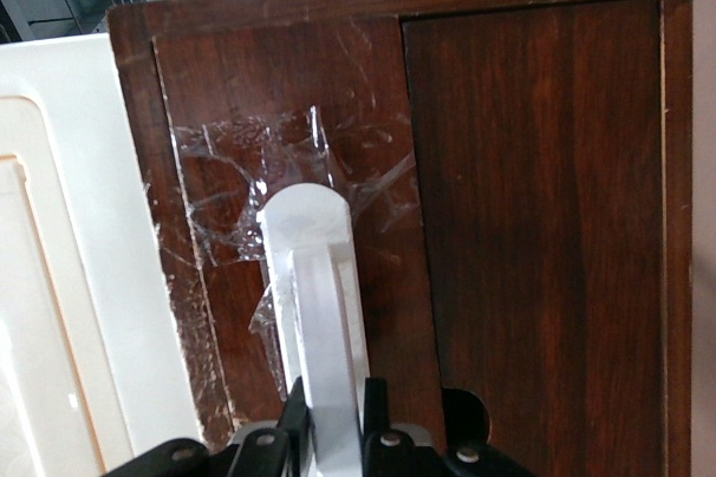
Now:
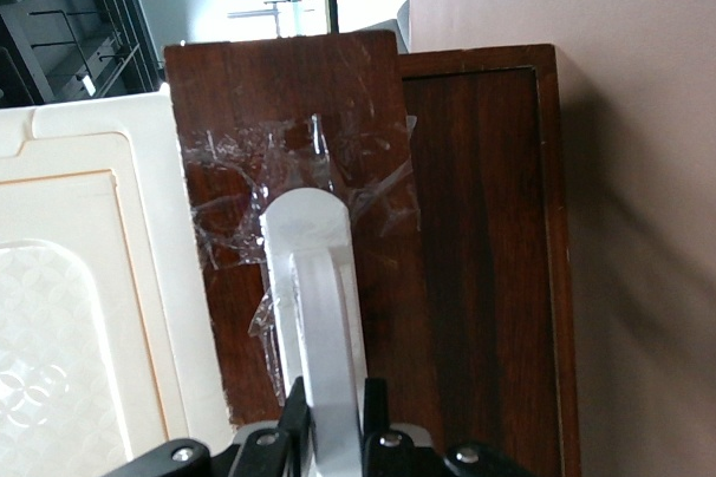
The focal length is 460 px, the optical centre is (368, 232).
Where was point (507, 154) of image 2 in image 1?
[612, 127]
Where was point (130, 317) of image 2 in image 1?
[61, 372]
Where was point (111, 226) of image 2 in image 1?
[23, 241]
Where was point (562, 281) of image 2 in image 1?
[680, 309]
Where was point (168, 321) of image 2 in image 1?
[118, 378]
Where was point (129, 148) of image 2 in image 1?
[43, 121]
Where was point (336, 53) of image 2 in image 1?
moved
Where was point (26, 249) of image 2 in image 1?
out of view
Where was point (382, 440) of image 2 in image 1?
on the gripper
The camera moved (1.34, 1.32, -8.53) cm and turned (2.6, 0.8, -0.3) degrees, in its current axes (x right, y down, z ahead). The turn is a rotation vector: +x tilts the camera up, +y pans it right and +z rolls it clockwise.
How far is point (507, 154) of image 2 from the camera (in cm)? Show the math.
Match in image 1: (612, 127)
Lens distortion: small
Corrected for the turn = (612, 127) rotated by (-2.6, -0.8, 0.3) degrees = (602, 151)
Shift in x = 602 - 507 = 95 px
Pixels from centre = 602 - 368 = 234 px
Depth = (focal length · move right - pixels from centre · move ahead) / shift = (460 · 1.34 - 234 · (-8.53)) / 95 = (616.4 - (-1996.02)) / 95 = 2612.42 / 95 = 27.5 cm
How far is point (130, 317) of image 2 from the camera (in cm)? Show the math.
Match in image 1: (61, 372)
Lens distortion: small
Corrected for the turn = (61, 372) rotated by (-2.6, -0.8, 0.3) degrees = (46, 395)
Shift in x = 46 - 130 = -84 px
Pixels from centre = 46 - 368 = -322 px
Depth = (focal length · move right - pixels from centre · move ahead) / shift = (460 · 1.34 - (-322) · (-8.53)) / (-84) = (616.4 - 2746.66) / (-84) = -2130.26 / (-84) = 25.4 cm
